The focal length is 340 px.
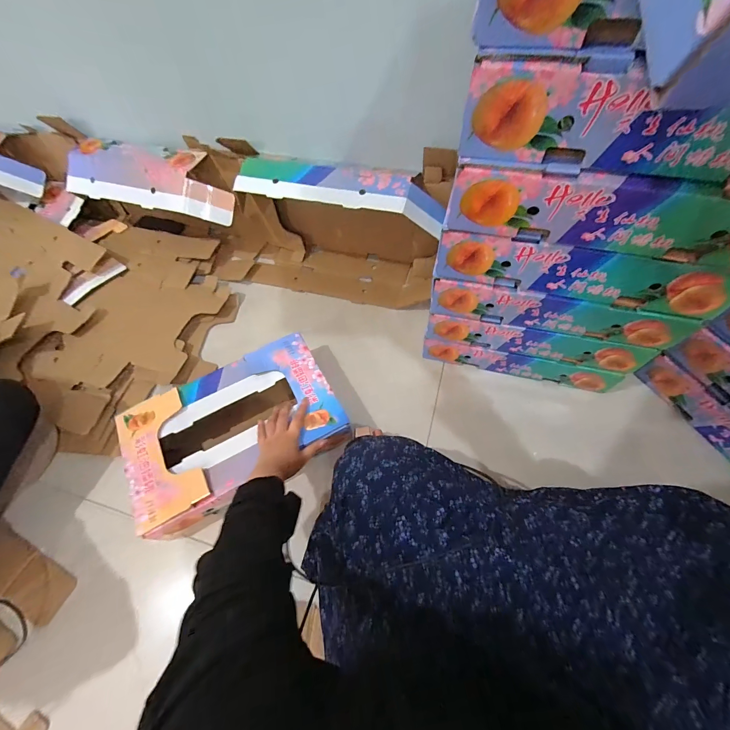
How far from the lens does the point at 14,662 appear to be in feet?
1.800

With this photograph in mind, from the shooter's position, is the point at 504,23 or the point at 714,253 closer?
the point at 504,23

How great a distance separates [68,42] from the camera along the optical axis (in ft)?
4.159

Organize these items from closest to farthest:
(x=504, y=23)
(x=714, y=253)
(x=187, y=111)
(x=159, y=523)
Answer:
(x=504, y=23)
(x=714, y=253)
(x=159, y=523)
(x=187, y=111)

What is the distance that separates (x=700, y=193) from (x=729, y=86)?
1.122 feet

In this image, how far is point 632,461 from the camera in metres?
0.680

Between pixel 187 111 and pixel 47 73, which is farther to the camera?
pixel 47 73

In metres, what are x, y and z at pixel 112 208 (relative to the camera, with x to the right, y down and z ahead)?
(-0.817, -0.506, 1.085)

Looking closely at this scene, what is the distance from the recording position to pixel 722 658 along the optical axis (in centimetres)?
35.0

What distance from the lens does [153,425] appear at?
65.2cm

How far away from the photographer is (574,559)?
1.328ft

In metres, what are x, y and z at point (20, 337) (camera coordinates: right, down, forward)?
(-0.818, -0.066, 0.795)

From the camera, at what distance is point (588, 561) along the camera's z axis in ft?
1.322

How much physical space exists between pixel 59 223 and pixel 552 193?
1.258m

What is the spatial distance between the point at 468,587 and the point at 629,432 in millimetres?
562

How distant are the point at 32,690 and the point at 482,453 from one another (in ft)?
2.806

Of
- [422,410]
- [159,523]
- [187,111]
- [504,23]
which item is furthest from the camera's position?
[187,111]

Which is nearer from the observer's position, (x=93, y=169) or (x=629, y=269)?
(x=629, y=269)

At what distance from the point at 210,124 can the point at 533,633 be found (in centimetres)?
122.5

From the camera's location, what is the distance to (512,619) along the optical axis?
38.7 cm

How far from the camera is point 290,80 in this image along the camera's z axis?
0.866 meters

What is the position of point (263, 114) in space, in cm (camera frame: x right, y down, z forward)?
(-27.3, -67.1, 90.0)

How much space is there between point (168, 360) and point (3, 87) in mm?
1314
